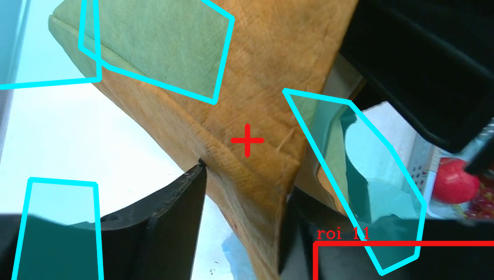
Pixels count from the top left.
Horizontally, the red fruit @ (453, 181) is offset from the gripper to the right.
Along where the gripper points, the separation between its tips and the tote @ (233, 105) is 0.6 centimetres.
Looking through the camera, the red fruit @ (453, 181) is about 39.2 centimetres away.
